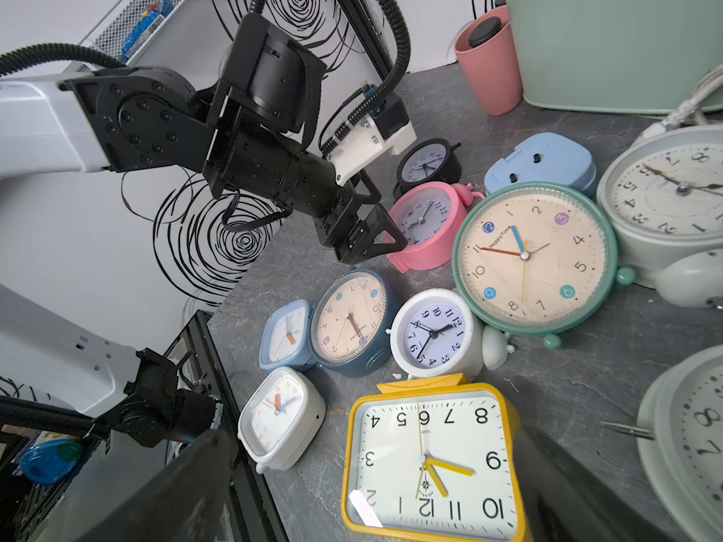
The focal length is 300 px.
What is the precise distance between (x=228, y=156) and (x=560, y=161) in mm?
312

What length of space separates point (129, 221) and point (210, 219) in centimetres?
14.3

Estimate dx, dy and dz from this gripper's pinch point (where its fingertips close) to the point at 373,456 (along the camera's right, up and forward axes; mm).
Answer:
(7, -105, 176)

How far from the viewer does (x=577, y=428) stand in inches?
8.66

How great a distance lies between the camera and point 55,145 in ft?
0.71

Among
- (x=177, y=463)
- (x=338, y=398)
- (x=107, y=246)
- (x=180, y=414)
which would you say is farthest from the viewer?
(x=107, y=246)

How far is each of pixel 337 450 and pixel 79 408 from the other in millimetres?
285

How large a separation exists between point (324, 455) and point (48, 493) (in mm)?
827

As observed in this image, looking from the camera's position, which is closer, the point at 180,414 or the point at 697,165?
the point at 697,165

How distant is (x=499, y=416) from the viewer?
22.8cm

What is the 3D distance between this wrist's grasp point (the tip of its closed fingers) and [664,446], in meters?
0.17

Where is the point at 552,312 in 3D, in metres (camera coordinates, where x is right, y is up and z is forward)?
(0.148, -0.030, 0.228)

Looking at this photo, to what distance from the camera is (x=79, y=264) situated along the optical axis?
58.6 centimetres

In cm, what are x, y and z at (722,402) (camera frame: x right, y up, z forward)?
(19.4, -6.6, 15.6)

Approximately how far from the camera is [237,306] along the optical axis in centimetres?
62.6

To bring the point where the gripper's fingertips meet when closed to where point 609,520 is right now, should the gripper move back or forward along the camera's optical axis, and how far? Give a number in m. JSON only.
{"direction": "back", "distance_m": 0.037}

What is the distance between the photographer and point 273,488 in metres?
0.35

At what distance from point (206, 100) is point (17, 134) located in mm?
120

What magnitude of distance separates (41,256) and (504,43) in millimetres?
803

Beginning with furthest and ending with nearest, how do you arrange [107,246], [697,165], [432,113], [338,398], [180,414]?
[107,246], [432,113], [180,414], [338,398], [697,165]

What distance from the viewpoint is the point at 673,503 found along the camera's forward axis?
16.6 cm

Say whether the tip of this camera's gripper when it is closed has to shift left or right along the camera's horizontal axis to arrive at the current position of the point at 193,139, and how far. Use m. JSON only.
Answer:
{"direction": "left", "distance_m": 0.133}

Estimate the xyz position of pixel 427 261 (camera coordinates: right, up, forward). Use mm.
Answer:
(81, 11, 370)

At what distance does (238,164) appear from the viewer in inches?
10.17

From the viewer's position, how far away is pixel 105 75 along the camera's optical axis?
209 millimetres

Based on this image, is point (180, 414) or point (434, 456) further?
point (180, 414)

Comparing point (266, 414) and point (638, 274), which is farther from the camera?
point (266, 414)
